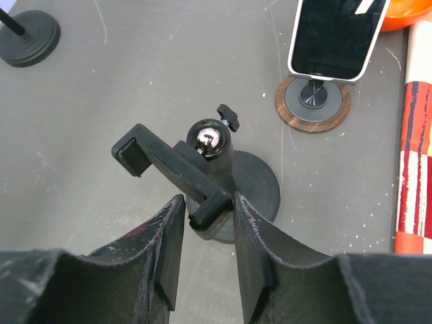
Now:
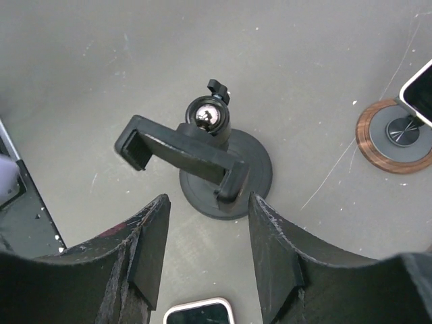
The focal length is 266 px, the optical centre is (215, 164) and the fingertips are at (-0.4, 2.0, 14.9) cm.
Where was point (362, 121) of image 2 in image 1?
[278, 105]
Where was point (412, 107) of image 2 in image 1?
[306, 74]
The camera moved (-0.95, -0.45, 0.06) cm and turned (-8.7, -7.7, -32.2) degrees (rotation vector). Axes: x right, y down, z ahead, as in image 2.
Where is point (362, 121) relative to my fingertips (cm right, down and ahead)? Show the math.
In image 1: (278, 105)
Lens distortion: small
Corrected for the turn = (278, 105) rotated by (8.7, 7.7, 32.2) degrees = (354, 117)
Shift in x = 354 - 362 = -8 px, too small to triangulate
Depth by eye ≈ 31.9 cm
Right of the camera ≈ 17.8 cm
Down from the camera ≈ -5.2 cm
Offset = (right, down, depth) - fingertips = (17.8, -5.2, 31.9) - (-0.4, 2.0, 14.9) = (18.2, -7.2, 17.0) cm
Between the fingers? no
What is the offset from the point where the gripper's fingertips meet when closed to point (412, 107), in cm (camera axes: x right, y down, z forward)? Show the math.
In image 1: (306, 74)
Lens distortion: small
Corrected for the turn = (306, 74) rotated by (8.7, 7.7, 32.2) degrees = (403, 103)
Shift in x = 403 - 412 = -9 px, too small to triangulate
Depth by eye ≈ 24.7 cm
Right of the camera ≈ 18.6 cm
Down from the camera ≈ -5.3 cm
Offset = (right, down, depth) - fingertips = (18.6, -5.3, 24.7) - (-0.4, 2.0, 14.9) = (19.0, -7.3, 9.8) cm
Between the fingers? no
